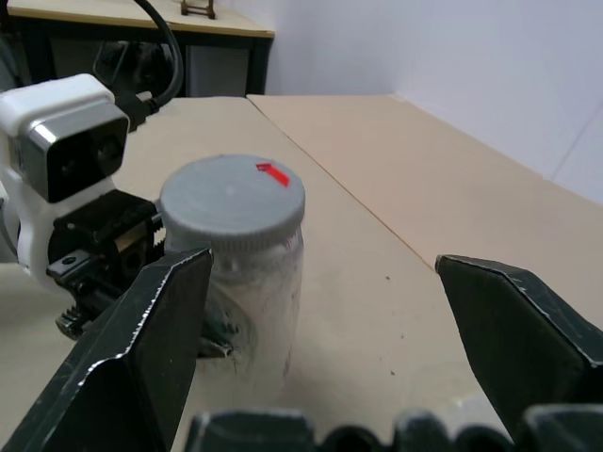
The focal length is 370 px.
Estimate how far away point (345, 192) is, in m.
0.465
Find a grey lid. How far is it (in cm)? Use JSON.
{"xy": [229, 202], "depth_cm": 13.9}
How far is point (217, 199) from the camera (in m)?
0.141
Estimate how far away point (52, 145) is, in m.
0.138
